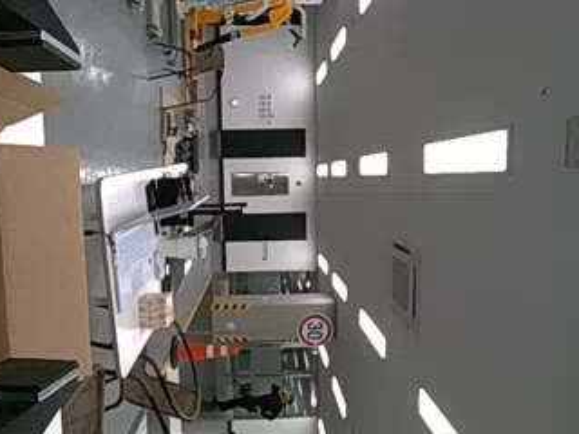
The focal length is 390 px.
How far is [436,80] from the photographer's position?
3543 mm

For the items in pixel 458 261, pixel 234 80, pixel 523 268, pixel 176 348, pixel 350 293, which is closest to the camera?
pixel 523 268

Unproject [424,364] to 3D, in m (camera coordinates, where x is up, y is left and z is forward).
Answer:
(-1.462, -1.327, 3.934)

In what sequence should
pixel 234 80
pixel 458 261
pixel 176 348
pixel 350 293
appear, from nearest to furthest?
pixel 458 261 < pixel 176 348 < pixel 350 293 < pixel 234 80

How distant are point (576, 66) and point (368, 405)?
5.359m

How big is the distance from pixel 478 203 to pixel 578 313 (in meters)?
1.064

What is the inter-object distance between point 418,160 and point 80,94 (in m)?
3.037

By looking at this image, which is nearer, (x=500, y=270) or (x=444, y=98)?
(x=500, y=270)

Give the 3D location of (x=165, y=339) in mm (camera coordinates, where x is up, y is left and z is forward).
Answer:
(-1542, 1565, 4855)

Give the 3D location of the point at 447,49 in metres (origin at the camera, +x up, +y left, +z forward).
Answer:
(1.410, -1.325, 3.336)

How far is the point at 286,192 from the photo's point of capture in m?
9.682

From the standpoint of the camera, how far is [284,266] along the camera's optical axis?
386.12 inches

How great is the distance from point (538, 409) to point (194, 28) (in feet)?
19.470

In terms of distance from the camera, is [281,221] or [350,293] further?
[281,221]

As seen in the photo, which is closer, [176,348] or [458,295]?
[458,295]

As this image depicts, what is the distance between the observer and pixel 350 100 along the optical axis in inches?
257.93

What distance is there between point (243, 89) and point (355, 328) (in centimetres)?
612.1

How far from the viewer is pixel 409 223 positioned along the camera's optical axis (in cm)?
422.1

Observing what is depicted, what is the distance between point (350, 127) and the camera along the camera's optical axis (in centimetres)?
668.0

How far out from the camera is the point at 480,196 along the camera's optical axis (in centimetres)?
289.1

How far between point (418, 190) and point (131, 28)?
309.8 cm

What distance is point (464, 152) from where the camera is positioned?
302.6 cm

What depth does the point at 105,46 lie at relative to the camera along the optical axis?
283.6 centimetres
